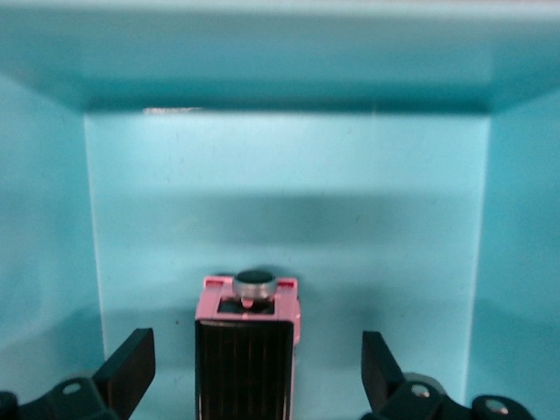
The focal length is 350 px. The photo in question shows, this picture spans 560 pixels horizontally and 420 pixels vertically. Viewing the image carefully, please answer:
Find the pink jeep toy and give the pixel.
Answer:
(248, 351)

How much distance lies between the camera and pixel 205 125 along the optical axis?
187 millimetres

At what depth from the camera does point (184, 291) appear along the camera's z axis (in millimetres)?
201

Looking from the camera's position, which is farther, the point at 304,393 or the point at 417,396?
the point at 304,393

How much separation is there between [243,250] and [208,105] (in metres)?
0.08

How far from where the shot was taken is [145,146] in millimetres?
187

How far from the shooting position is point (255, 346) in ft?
0.50

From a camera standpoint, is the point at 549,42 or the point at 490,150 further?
the point at 490,150

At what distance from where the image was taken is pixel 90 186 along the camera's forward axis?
0.19 meters

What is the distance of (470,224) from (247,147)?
5.32 inches

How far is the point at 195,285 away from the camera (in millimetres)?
200

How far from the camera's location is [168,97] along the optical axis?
0.18 metres

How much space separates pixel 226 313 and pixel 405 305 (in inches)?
4.37

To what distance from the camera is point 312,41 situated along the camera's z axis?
107 millimetres

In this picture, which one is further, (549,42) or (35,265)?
(35,265)

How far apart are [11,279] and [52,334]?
0.04 metres

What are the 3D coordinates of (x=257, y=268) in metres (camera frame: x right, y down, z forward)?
(-0.013, 0.033, 0.200)

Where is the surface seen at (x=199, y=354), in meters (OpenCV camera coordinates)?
(-0.035, 0.063, 0.154)
